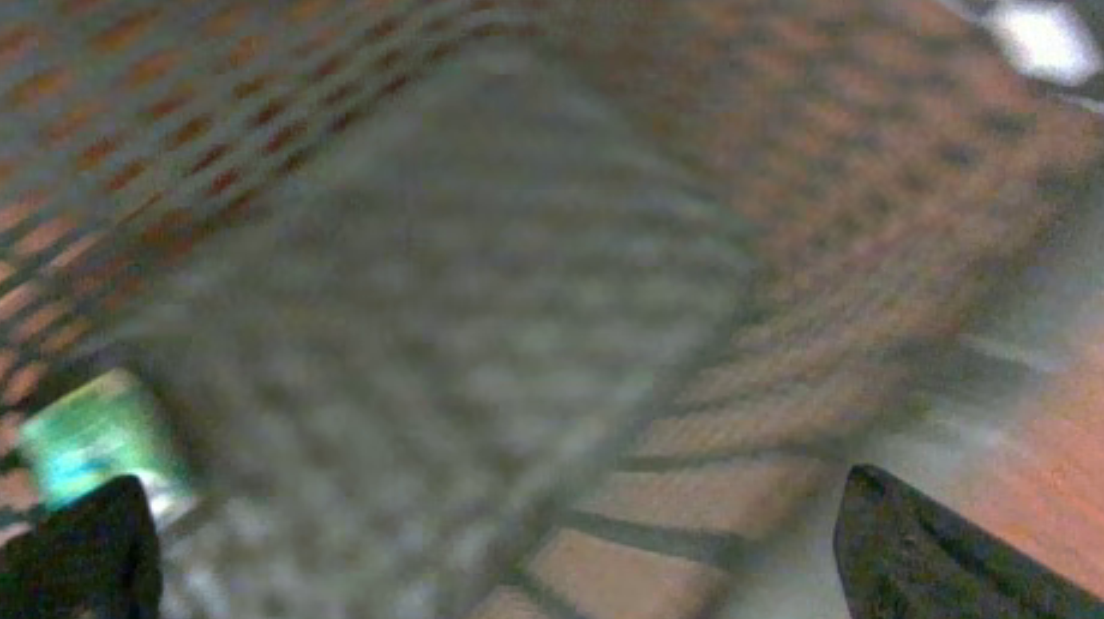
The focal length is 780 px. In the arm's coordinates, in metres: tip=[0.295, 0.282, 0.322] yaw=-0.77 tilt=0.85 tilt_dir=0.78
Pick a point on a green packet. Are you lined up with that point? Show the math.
Green packet: pixel (97, 440)
Where the gripper would land if it went straight down: (480, 551)
Offset right in the image ≈ -0.180 m
Offset up in the image ≈ 0.046 m
Image right, in the arm's axes = (cos(yaw), sin(yaw)) = (cos(-0.77), sin(-0.77)) = (0.718, -0.696)
Image up, in the arm's axes = (-sin(yaw), cos(yaw)) = (0.696, 0.718)
Move = offset right * image right + offset up * image up = -0.180 * (0.718, -0.696) + 0.046 * (0.696, 0.718) = (-0.097, 0.158) m
New position = tip + move = (0.295, 0.282) + (-0.097, 0.158) = (0.198, 0.440) m
Length of the move = sqrt((-0.097)^2 + 0.158^2) = 0.185 m
Lined up (within 0.02 m)? 0.185 >= 0.02, so no
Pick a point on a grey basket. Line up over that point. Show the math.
Grey basket: pixel (565, 140)
Where the gripper would land if it went straight down: (480, 551)
Offset right in the image ≈ 0.044 m
Offset up in the image ≈ 0.223 m
Image right, in the arm's axes = (cos(yaw), sin(yaw)) = (cos(-0.77), sin(-0.77)) = (0.718, -0.696)
Image up, in the arm's axes = (-sin(yaw), cos(yaw)) = (0.696, 0.718)
Move = offset right * image right + offset up * image up = 0.044 * (0.718, -0.696) + 0.223 * (0.696, 0.718) = (0.187, 0.129) m
New position = tip + move = (0.295, 0.282) + (0.187, 0.129) = (0.482, 0.411) m
Length of the move = sqrt(0.187^2 + 0.129^2) = 0.227 m
Already lined up (within 0.02 m)? 0.227 >= 0.02, so no
